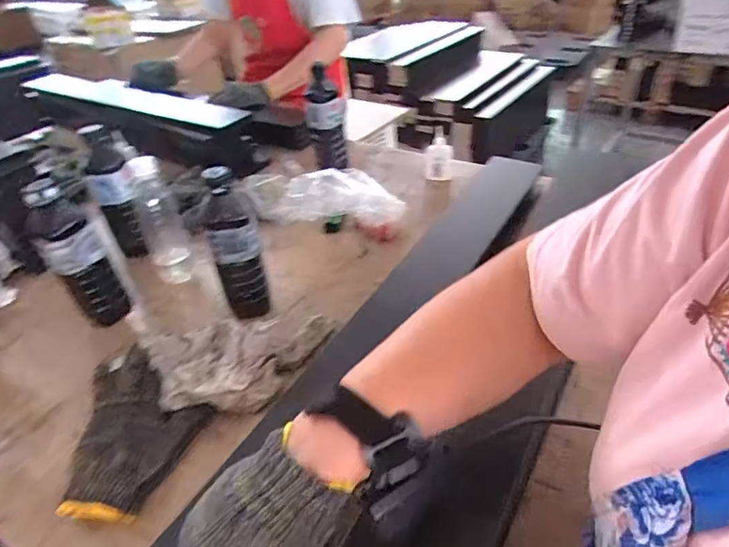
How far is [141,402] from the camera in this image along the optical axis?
0.547 metres

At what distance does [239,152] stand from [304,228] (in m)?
0.305

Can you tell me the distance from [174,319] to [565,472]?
0.534 m

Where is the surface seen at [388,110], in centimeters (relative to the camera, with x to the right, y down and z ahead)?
(8.4, -57.7, 170.4)

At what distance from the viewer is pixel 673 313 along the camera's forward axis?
0.219 meters

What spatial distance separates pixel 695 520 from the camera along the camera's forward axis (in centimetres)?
18.8

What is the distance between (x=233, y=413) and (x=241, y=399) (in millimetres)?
19

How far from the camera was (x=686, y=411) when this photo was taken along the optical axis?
0.204m

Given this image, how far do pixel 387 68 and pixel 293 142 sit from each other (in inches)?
53.78

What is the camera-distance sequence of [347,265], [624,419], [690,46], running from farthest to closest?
[690,46] → [347,265] → [624,419]

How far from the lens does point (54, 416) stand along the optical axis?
55.3cm

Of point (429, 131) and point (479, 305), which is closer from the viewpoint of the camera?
point (479, 305)

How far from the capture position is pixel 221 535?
250mm

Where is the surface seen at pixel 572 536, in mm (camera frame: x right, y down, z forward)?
(179, 225, 415)

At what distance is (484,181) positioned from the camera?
85.7 cm

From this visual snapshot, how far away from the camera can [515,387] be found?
32.4 centimetres

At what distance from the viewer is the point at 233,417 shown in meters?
0.532

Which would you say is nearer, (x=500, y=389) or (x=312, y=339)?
(x=500, y=389)

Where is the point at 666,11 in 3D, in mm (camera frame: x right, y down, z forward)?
(1149, -997, 1828)

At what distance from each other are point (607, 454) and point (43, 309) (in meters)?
0.728

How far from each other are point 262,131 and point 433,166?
0.390 m

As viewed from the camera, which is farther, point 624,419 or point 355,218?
point 355,218

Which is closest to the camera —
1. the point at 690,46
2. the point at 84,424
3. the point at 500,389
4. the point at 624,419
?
the point at 624,419
